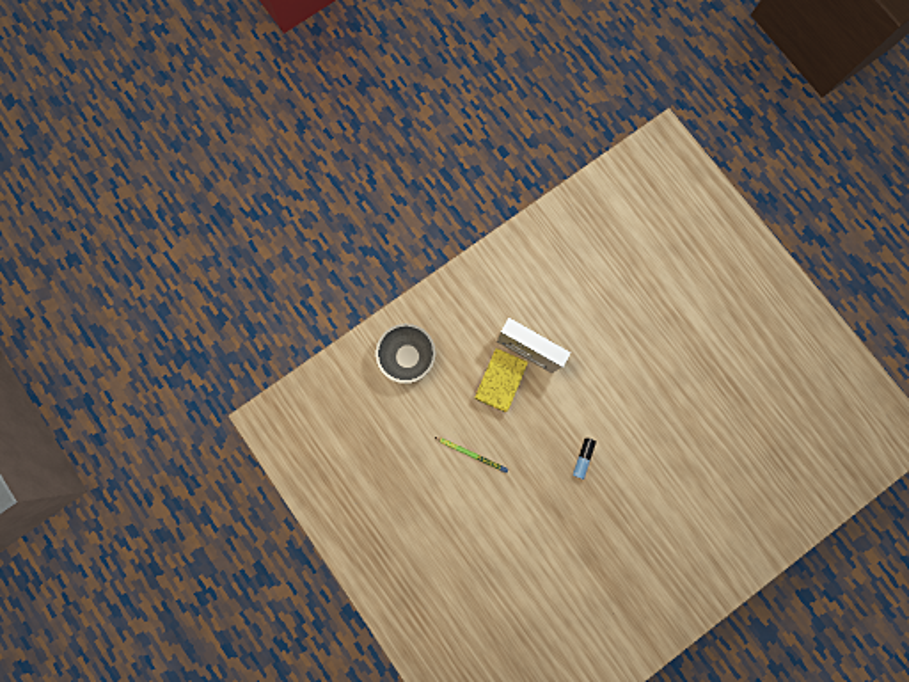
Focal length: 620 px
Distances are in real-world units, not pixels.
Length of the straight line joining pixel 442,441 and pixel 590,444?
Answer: 258mm
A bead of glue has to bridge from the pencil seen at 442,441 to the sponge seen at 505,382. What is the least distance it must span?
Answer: 86mm
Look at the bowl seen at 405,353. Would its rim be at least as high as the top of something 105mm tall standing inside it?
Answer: no
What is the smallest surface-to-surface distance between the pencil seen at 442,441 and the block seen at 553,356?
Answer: 186mm
